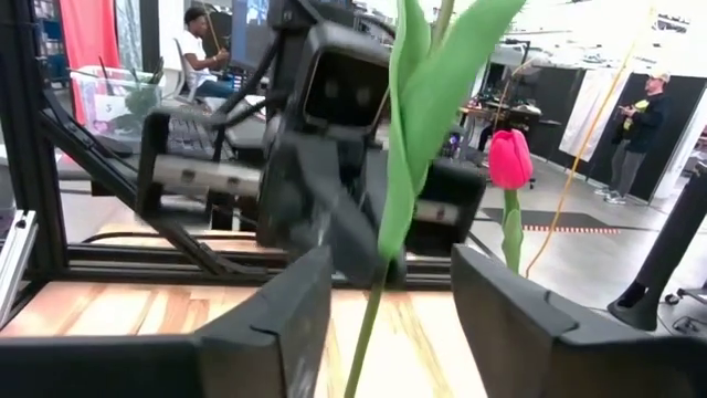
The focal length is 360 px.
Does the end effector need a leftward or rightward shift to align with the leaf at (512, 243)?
Right.
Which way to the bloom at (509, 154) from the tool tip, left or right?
Right.
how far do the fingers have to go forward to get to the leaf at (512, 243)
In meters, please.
~0.180m.
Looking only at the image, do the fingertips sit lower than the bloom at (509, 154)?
Yes.
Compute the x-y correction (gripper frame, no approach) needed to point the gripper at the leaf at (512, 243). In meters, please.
0.121m right and 0.088m down.
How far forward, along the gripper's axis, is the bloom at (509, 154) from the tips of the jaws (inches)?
~7.2in.
